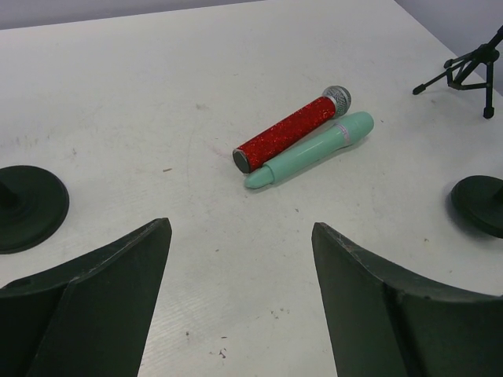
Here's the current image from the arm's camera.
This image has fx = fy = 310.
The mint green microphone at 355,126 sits 38 cm from the gripper's fingertips.
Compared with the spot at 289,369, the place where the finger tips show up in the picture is higher.
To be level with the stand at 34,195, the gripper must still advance 14 cm.
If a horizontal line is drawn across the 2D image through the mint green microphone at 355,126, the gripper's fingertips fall below it.
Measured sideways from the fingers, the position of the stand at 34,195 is 25 cm to the left.
